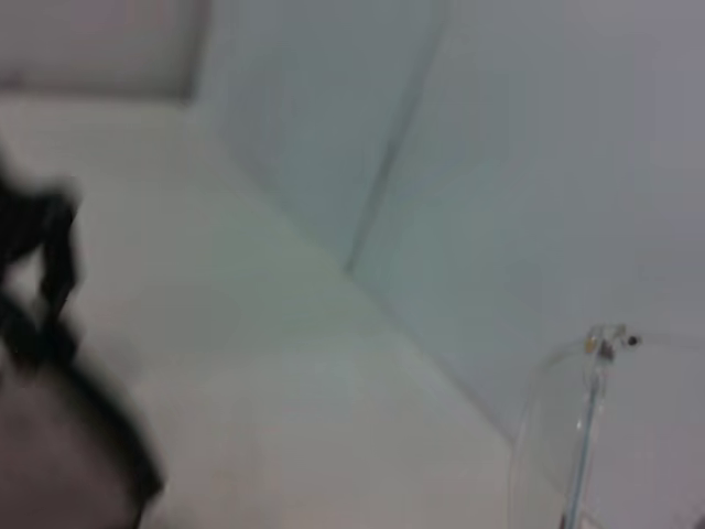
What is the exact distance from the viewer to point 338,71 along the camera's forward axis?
26.51 inches

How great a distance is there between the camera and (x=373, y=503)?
0.474 meters

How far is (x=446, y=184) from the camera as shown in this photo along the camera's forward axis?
1.917 ft

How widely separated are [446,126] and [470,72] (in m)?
0.049

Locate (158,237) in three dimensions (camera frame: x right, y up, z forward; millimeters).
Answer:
(-202, 29, 671)

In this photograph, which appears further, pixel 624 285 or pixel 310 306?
pixel 310 306

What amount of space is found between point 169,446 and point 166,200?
347mm

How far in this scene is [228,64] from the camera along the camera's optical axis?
32.45 inches

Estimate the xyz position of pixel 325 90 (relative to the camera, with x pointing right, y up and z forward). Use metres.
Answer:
(-0.036, 0.182, 0.694)

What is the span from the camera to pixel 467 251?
1.892 ft

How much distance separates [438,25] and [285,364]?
31.6cm

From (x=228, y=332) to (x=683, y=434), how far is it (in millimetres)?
362

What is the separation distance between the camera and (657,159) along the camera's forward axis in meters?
0.444

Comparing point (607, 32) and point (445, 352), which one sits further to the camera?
point (445, 352)

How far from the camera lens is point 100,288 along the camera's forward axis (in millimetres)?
584

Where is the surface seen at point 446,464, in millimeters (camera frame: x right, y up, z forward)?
(68, -155, 526)

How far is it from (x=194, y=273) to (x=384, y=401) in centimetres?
22.2

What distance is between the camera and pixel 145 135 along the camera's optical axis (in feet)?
2.808

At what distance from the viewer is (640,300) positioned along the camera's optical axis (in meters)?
0.465

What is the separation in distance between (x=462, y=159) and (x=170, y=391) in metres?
0.302

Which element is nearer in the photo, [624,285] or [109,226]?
[624,285]
